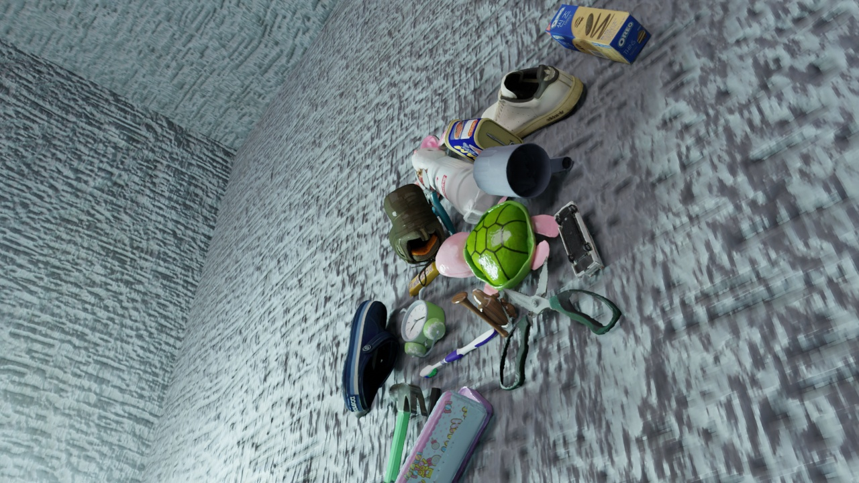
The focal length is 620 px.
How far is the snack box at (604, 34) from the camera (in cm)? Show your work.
Edge pixels: (551, 19), (646, 44)
True span across the line of sight ≈ 16.0 cm
Span in pixels = √((646 - 551)² + (44 - 19)²) = 98 px
Distance = focal length × true span / span in pixels = 620 × 16.0 / 98 = 101.2 cm
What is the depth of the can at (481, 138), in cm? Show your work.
Edge pixels: (442, 143), (521, 139)
True span across the line of sight ≈ 14.1 cm
Span in pixels = √((521 - 442)² + (143 - 139)²) = 79 px
Distance = focal length × true span / span in pixels = 620 × 14.1 / 79 = 110.7 cm
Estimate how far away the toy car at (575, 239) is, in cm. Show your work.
Edge pixels: (561, 207), (592, 274)
True span across the line of sight ≈ 10.2 cm
Span in pixels = √((592 - 561)² + (274 - 207)²) = 74 px
Distance = focal length × true span / span in pixels = 620 × 10.2 / 74 = 85.5 cm
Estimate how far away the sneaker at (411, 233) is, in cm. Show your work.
Edge pixels: (392, 191), (431, 263)
True span across the line of sight ≈ 14.8 cm
Span in pixels = √((431 - 392)² + (263 - 191)²) = 82 px
Distance = focal length × true span / span in pixels = 620 × 14.8 / 82 = 111.9 cm
